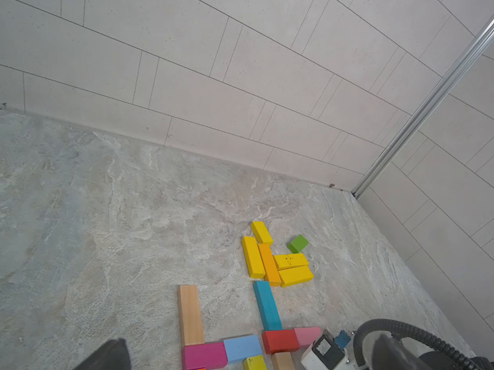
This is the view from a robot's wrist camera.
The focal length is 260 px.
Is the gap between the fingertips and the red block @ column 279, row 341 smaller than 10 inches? no
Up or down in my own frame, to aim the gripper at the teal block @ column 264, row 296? down
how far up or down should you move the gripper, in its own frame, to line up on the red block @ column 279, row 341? 11.6 inches down
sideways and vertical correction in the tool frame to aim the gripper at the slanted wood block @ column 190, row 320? 3.5 inches left and 9.1 inches down
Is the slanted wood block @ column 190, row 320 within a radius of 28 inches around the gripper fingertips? yes
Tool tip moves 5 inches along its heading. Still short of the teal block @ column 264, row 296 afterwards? yes
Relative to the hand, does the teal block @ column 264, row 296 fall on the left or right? right
